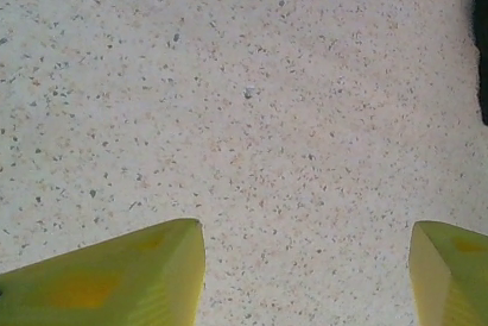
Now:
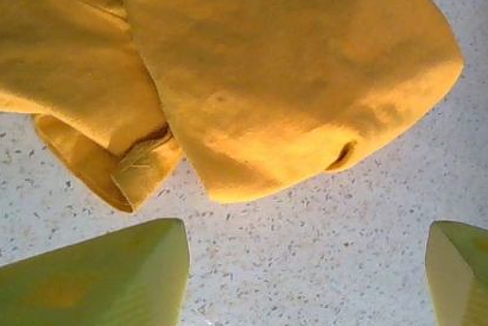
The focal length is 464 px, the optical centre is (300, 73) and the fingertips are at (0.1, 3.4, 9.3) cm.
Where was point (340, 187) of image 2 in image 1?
[311, 195]
